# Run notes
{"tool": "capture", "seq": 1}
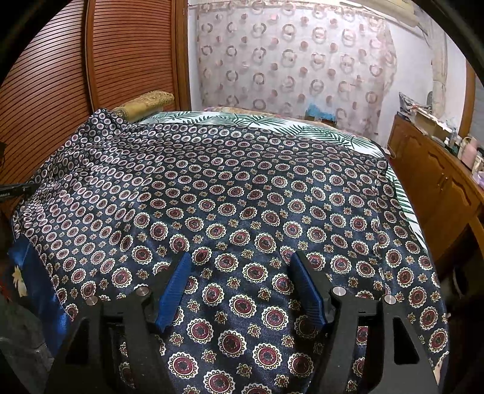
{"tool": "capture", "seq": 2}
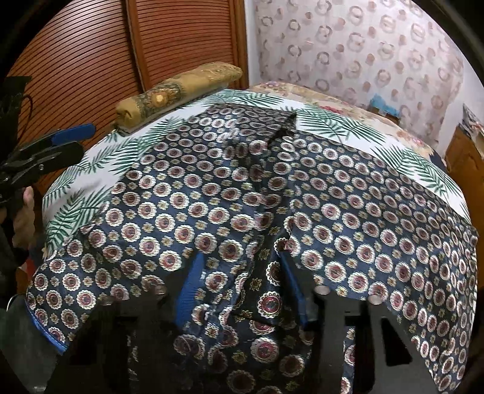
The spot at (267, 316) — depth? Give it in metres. ~0.09 m.
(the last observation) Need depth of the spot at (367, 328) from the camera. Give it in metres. ~0.05 m.
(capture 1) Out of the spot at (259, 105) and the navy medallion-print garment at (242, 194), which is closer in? The navy medallion-print garment at (242, 194).
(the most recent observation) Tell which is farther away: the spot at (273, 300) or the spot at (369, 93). The spot at (369, 93).
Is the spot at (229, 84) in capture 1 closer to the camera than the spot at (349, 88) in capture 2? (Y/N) N.
